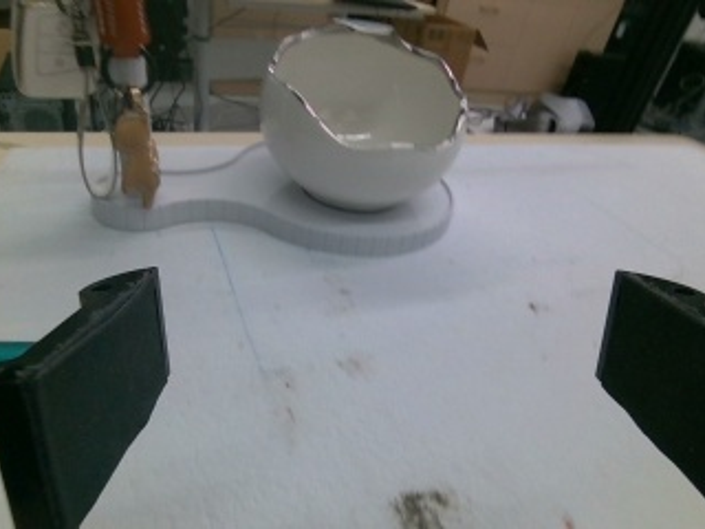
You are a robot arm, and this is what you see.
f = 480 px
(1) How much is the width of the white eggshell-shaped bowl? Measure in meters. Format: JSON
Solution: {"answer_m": 0.126}
